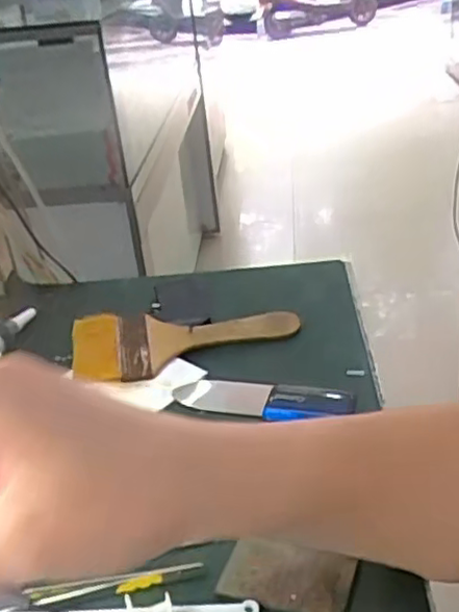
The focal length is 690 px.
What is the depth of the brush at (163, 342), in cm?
50.5
